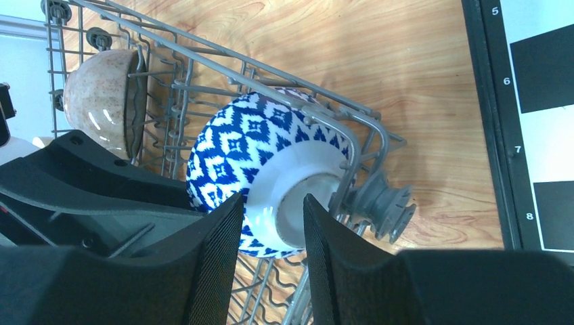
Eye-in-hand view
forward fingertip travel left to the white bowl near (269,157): 2.0 centimetres
